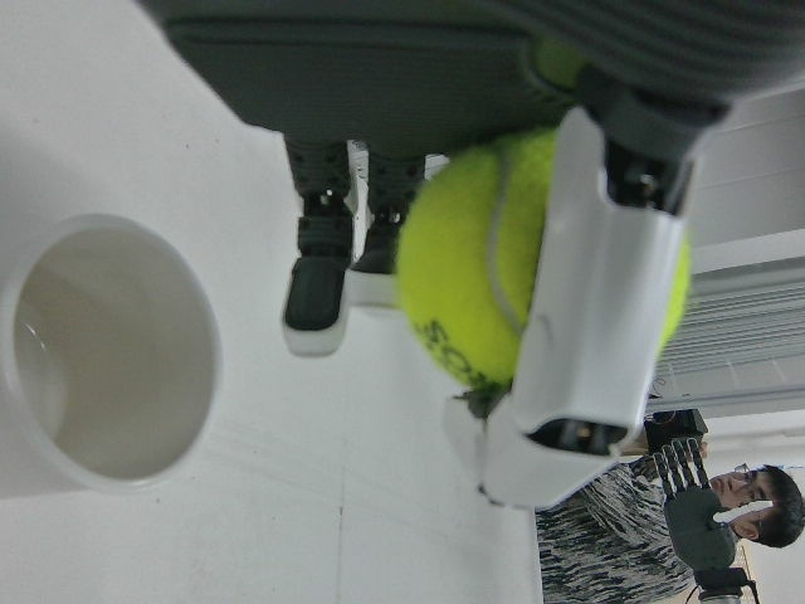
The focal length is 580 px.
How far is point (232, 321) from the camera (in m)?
0.409
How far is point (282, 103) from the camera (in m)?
0.106
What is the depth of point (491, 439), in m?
0.107
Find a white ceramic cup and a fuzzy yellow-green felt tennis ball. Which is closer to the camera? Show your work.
White ceramic cup: pixel (107, 357), depth ≈ 26.2 cm
Fuzzy yellow-green felt tennis ball: pixel (503, 263), depth ≈ 10.2 cm
Comparison: 10.2 < 26.2
Closer to the camera: fuzzy yellow-green felt tennis ball
